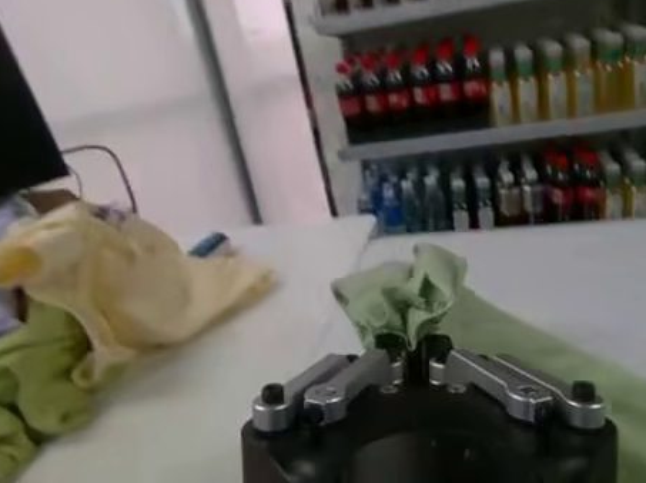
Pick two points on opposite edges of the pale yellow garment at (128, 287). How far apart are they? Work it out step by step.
Physical size ≈ 15.8 cm
Opposite edges: (88, 204), (157, 345)
Size in pixels = sqrt((157 - 88)^2 + (345 - 204)^2) = 157 px
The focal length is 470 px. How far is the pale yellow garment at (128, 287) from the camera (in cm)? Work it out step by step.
Depth = focal length * physical size / size in pixels = 470 * 15.8 / 157 = 47.3 cm
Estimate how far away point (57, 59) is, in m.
2.179
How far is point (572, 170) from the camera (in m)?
1.370
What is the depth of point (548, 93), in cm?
128.2
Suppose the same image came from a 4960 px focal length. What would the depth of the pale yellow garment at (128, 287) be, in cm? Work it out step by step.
Depth = focal length * physical size / size in pixels = 4960 * 15.8 / 157 = 499.2 cm
